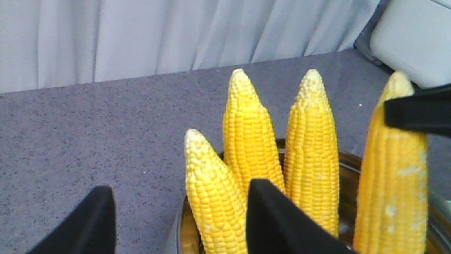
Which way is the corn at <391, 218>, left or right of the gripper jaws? Right.
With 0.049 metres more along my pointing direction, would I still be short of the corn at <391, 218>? Yep.
